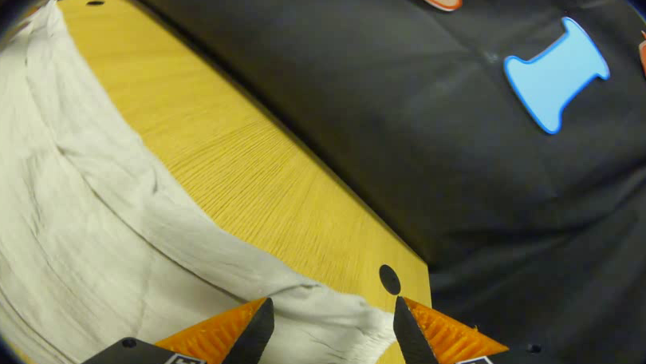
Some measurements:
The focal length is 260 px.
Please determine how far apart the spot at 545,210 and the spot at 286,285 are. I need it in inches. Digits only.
20.3
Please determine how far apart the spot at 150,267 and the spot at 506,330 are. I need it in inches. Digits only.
28.5
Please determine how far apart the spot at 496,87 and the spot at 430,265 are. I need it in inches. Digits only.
17.8
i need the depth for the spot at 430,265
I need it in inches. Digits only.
20.8
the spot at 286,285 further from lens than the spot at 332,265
No.
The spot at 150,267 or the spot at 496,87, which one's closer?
spot at 150,267
